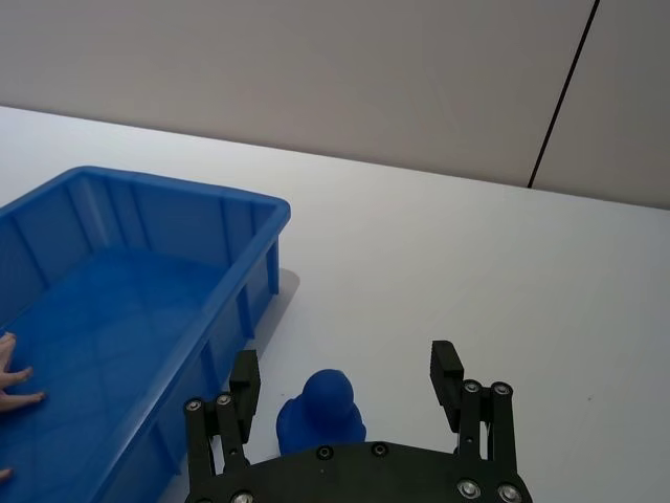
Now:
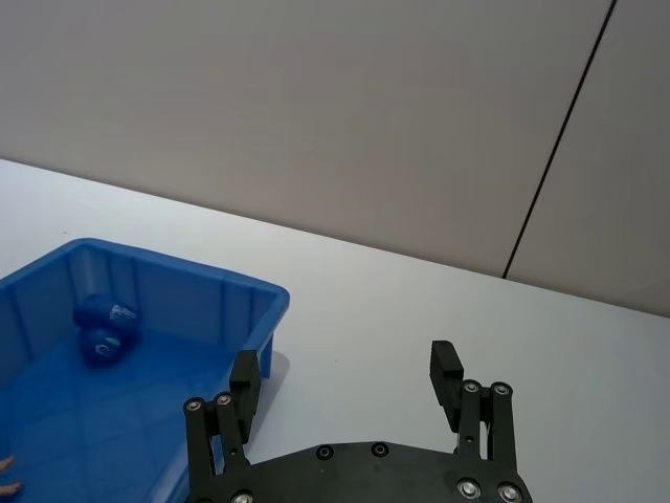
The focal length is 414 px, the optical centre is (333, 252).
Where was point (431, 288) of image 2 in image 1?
[447, 201]
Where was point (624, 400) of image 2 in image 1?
[654, 300]
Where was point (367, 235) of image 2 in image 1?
[379, 153]
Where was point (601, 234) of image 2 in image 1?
[636, 129]
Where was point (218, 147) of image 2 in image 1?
[216, 71]
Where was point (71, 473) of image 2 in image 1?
[91, 383]
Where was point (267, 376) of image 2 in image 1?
[275, 292]
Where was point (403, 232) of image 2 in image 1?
[416, 146]
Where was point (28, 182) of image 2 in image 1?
[34, 127]
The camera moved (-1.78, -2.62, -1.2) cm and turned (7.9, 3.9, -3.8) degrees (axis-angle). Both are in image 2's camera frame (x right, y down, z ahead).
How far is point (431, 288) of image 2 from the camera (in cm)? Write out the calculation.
In image 1: (447, 201)
Lens distortion: small
Without the rotation = (447, 201) rotated by (-7.9, -3.9, 3.8) degrees = (418, 265)
Disparity in y = 265 - 288 = -23 px
Pixels from centre = 265 - 252 = 13 px
Depth = (focal length × move down - pixels from centre × move ahead) / disparity = (414 × (-2.62) - 13 × (-1.2)) / (-23) = (-1084.68 - (-15.6)) / (-23) = -1069.08 / (-23) = 46.5 cm
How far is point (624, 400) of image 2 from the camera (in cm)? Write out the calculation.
In image 1: (654, 300)
Lens distortion: small
Without the rotation = (654, 300) rotated by (-7.9, -3.9, 3.8) degrees = (614, 375)
Disparity in y = 375 - 400 = -25 px
Pixels from centre = 375 - 252 = 123 px
Depth = (focal length × move down - pixels from centre × move ahead) / disparity = (414 × (-2.62) - 123 × (-1.2)) / (-25) = (-1084.68 - (-147.6)) / (-25) = -937.08 / (-25) = 37.5 cm
